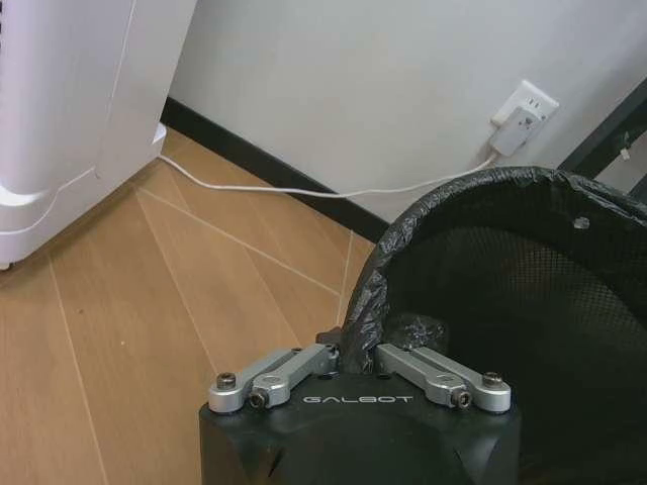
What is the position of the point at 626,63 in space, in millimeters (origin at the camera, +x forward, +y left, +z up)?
(680, -517, 315)

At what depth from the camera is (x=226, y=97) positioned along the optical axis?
80.6 centimetres

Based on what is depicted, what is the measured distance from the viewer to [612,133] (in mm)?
608

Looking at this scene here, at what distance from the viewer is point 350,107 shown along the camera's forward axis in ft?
2.568

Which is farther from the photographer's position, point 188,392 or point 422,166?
point 422,166

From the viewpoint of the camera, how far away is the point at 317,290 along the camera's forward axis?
70.5 centimetres

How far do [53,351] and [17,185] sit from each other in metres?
0.176

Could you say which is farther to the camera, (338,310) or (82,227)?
(338,310)

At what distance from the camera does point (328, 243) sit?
83.0 cm

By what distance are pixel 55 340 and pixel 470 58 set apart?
2.487ft

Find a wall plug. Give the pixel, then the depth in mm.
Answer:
[525,113], 720 mm

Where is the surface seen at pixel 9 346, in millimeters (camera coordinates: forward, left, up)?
(394, 316, -100)

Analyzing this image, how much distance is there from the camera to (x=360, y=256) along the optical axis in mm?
856

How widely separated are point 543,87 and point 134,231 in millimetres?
739

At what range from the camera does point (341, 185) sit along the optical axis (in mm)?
870

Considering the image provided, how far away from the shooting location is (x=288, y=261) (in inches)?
28.45

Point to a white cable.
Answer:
(302, 192)

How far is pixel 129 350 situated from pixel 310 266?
360 millimetres

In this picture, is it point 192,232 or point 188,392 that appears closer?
point 188,392
